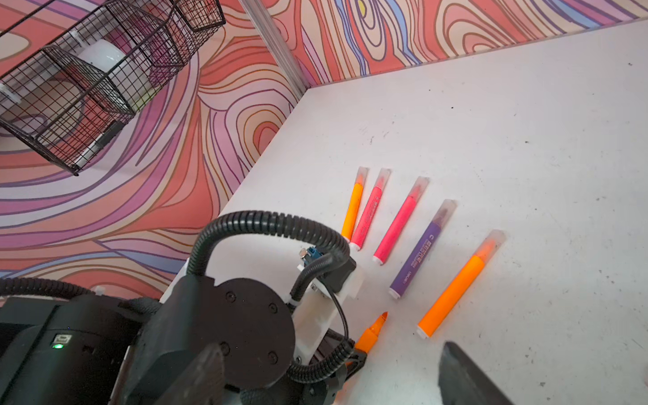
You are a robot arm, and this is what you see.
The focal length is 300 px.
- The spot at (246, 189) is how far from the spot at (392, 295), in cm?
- about 43.3 centimetres
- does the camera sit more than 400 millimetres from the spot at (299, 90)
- yes
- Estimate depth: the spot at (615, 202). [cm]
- about 30.2 centimetres
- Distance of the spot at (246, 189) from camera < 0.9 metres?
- yes
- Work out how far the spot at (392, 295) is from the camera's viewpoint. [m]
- about 0.361 metres
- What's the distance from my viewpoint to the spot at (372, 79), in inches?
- about 27.5 inches
